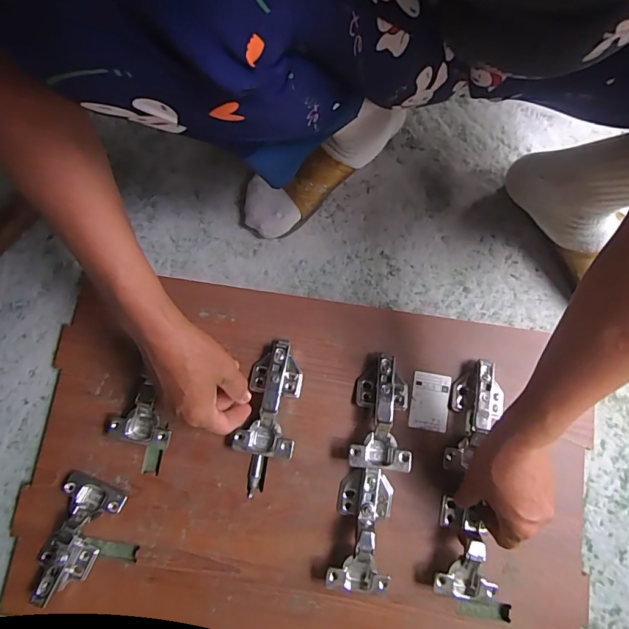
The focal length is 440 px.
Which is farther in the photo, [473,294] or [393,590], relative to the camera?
[473,294]

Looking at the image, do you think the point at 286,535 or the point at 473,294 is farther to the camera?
the point at 473,294

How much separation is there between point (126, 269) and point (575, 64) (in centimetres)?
33.6

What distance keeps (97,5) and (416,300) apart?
41.3 cm

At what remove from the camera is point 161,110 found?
0.701ft

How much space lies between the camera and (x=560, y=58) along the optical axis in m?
0.29

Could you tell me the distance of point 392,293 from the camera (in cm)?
50.8

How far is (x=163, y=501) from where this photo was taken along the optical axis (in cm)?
43.9

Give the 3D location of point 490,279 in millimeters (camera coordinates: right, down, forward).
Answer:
(207, -41, 513)

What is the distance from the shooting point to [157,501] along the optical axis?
438 mm

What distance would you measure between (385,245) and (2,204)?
447mm

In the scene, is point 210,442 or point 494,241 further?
point 494,241

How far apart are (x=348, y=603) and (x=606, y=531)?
0.28m

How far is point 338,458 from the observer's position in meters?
0.45

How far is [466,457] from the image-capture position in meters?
0.45

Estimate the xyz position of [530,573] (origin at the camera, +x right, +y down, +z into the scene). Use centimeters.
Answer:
(21.4, 25.7, 43.2)

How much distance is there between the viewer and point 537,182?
0.46m

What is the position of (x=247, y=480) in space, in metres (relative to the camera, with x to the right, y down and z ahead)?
(-0.069, 0.170, 0.446)

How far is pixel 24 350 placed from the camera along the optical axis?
0.48 metres

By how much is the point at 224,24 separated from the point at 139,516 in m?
0.43

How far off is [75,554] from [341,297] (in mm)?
372
